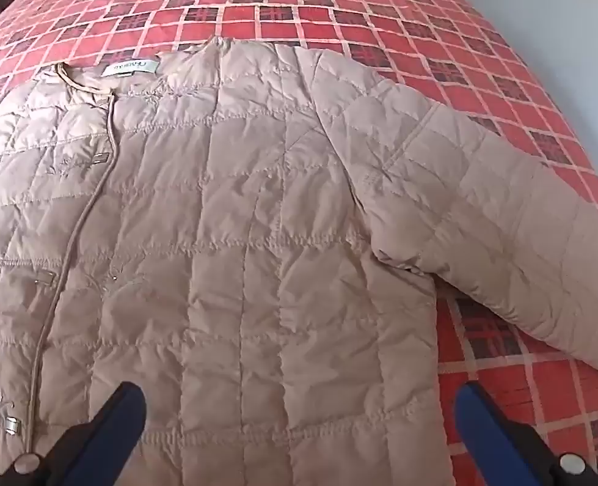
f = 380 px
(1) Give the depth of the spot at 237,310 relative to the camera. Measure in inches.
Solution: 7.9 in
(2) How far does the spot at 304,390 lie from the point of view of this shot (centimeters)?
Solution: 17.7 cm
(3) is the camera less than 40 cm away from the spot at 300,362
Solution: yes
